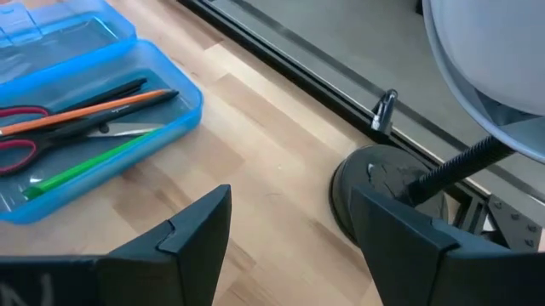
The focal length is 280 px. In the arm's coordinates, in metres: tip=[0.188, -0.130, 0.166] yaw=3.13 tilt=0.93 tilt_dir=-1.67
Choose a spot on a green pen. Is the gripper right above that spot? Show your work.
Green pen: pixel (49, 184)
Where the gripper would land: (261, 273)
Error right in the image ≈ -0.194 m
Error up in the image ≈ 0.064 m
Image right, in the arm's axes = (cos(yaw), sin(yaw)) = (cos(3.13), sin(3.13)) = (-1.000, 0.012)
Image up, in the arm's axes = (-sin(yaw), cos(yaw)) = (-0.012, -1.000)
Move = error right * image right + error up * image up = -0.194 * (-1.000, 0.012) + 0.064 * (-0.012, -1.000) = (0.193, -0.066) m
Target = tip + move = (0.188, -0.130) + (0.193, -0.066) = (0.381, -0.196) m
Length of the move = sqrt(0.193^2 + (-0.066)^2) = 0.204 m
Lined up (within 0.02 m)? 0.204 >= 0.02, so no
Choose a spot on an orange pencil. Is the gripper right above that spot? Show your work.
Orange pencil: pixel (18, 127)
Where the gripper would land: (261, 273)
Error right in the image ≈ -0.239 m
Error up in the image ≈ 0.117 m
Image right, in the arm's axes = (cos(yaw), sin(yaw)) = (cos(3.13), sin(3.13)) = (-1.000, 0.012)
Image up, in the arm's axes = (-sin(yaw), cos(yaw)) = (-0.012, -1.000)
Move = error right * image right + error up * image up = -0.239 * (-1.000, 0.012) + 0.117 * (-0.012, -1.000) = (0.238, -0.120) m
Target = tip + move = (0.188, -0.130) + (0.238, -0.120) = (0.426, -0.250) m
Length of the move = sqrt(0.238^2 + (-0.120)^2) = 0.267 m
Lined up (within 0.02 m)? 0.267 >= 0.02, so no
